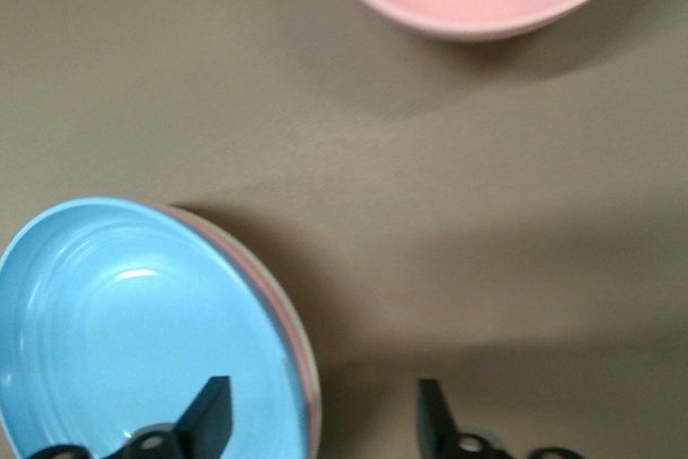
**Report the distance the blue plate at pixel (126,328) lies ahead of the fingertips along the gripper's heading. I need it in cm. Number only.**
8

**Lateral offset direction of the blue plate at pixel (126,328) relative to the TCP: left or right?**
left

